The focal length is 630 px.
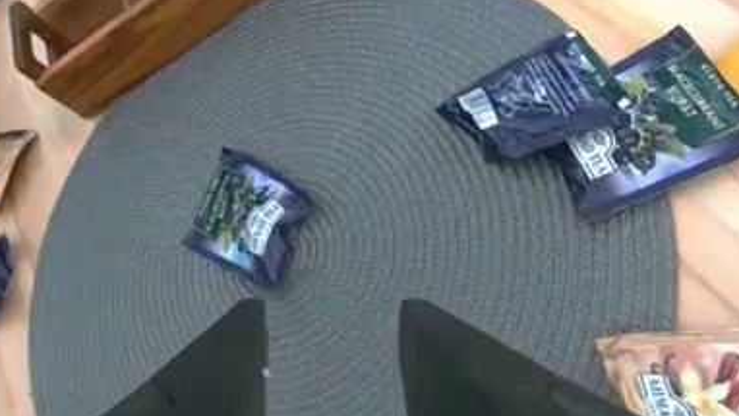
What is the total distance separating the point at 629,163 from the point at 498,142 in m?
0.06

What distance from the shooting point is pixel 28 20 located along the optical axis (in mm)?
417

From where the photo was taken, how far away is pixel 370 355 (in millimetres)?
304

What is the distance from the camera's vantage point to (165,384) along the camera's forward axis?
0.224 feet

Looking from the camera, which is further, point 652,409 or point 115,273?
point 115,273

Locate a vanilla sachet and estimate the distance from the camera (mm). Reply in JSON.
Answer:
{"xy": [720, 380], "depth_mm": 252}

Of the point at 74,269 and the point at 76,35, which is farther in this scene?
the point at 76,35

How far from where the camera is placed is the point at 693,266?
273mm

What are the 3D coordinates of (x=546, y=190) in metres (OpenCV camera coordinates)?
(0.079, -0.008, 0.302)

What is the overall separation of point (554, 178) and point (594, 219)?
2.6cm

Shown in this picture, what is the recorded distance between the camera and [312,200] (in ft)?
1.12

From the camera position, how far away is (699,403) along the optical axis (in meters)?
0.25

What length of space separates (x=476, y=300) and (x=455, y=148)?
79 mm

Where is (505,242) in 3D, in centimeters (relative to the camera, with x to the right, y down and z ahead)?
(6.1, 1.6, 30.0)

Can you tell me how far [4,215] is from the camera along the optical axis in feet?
1.44

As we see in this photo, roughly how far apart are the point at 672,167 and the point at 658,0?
3.58 inches

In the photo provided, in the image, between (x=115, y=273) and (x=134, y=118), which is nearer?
(x=115, y=273)

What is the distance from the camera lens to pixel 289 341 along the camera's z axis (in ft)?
1.05
